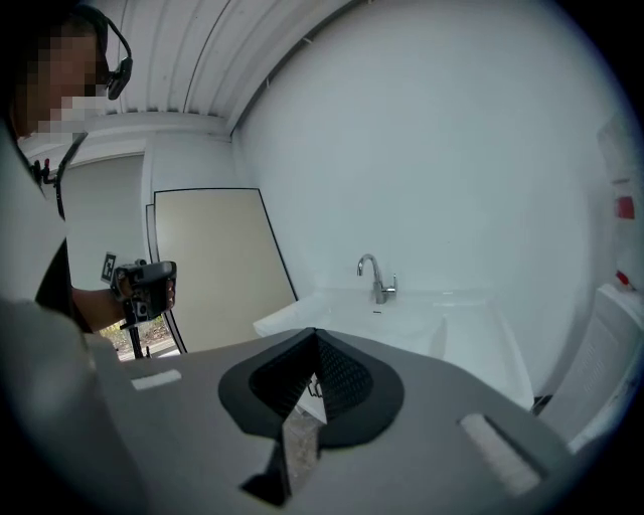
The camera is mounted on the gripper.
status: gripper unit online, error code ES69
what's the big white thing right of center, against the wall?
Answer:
a sink basin
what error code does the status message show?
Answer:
ES69
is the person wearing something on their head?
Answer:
yes, they have a black headset on.
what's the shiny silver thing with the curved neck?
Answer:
a faucet
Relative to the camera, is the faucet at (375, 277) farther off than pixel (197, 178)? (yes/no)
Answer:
No.
